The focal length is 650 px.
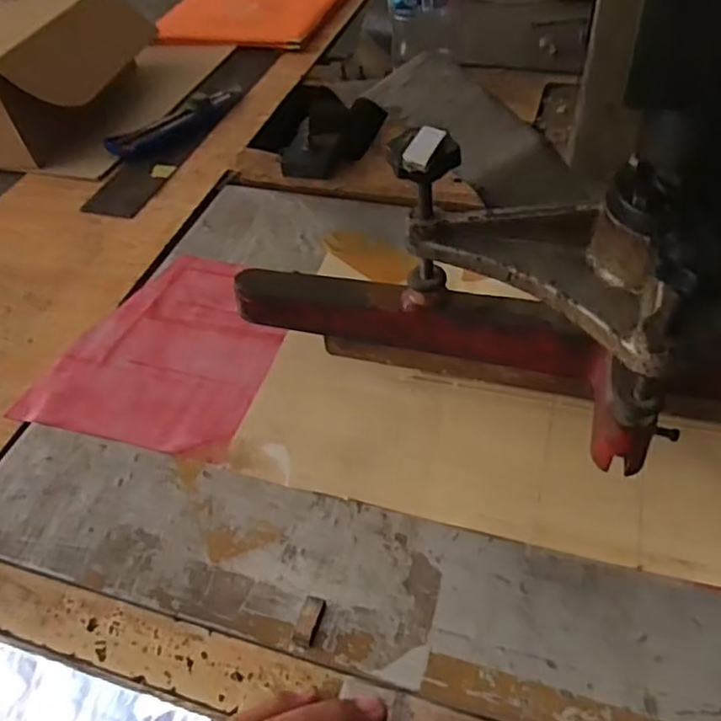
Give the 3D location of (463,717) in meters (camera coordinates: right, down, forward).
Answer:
(0.050, 0.171, 0.311)

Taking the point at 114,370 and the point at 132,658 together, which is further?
the point at 114,370

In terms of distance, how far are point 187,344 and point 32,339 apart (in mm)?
130

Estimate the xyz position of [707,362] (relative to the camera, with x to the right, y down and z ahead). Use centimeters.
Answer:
(16.4, 0.1, 30.6)

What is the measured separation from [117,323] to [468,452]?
30.1 centimetres

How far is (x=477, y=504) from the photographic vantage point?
38.7cm

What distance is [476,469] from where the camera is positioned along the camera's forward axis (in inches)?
15.85

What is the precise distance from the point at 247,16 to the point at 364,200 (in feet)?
1.573

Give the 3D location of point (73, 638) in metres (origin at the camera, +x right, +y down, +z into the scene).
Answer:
(-0.156, 0.151, 0.353)

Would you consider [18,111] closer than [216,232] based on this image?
No

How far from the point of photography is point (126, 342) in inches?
19.91

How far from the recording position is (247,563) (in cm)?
37.1

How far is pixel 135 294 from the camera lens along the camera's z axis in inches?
21.39

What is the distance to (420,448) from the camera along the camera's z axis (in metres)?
0.416

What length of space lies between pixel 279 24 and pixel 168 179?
36.0 cm

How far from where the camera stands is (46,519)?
0.403 m

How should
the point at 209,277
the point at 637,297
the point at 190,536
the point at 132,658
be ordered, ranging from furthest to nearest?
the point at 209,277, the point at 190,536, the point at 132,658, the point at 637,297

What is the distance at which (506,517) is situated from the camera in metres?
0.379

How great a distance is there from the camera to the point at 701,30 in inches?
9.05

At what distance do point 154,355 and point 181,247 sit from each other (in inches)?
5.14

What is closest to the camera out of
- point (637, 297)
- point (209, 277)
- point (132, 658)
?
point (637, 297)

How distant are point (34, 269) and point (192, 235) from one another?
0.475 feet
